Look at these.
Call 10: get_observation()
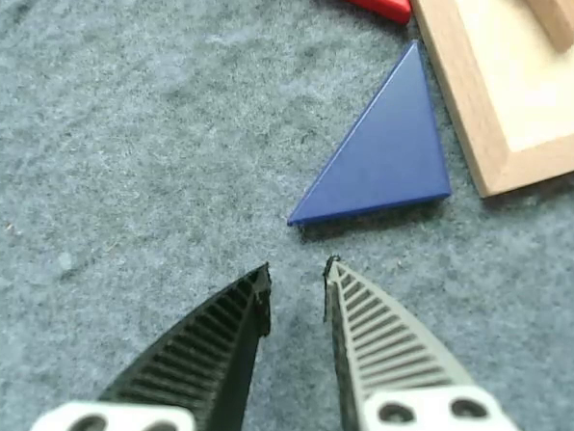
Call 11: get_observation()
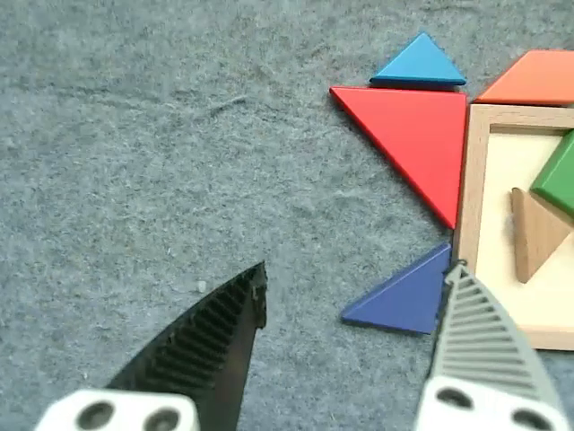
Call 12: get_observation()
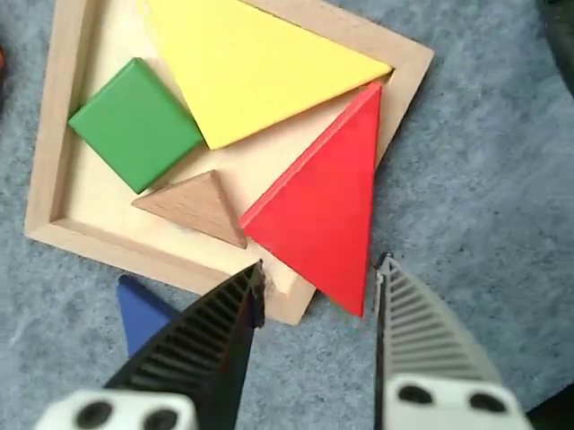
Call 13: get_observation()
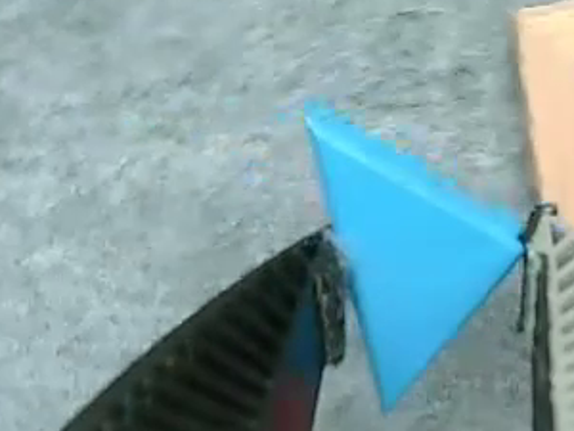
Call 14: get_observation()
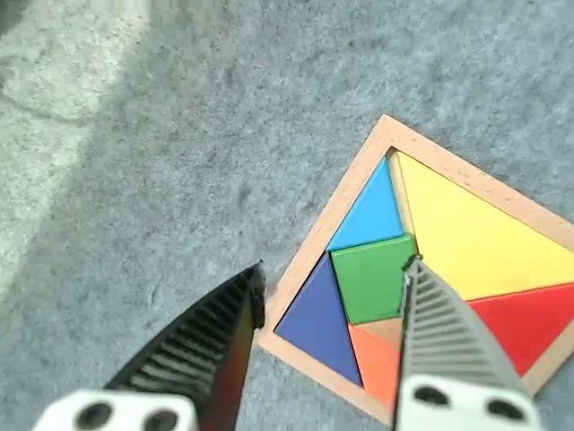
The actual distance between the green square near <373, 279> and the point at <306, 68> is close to 3.7 inches.
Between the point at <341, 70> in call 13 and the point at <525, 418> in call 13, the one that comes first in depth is the point at <341, 70> in call 13.
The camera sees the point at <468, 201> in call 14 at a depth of 6.5 inches.
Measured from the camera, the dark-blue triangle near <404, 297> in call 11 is 8.2 inches away.
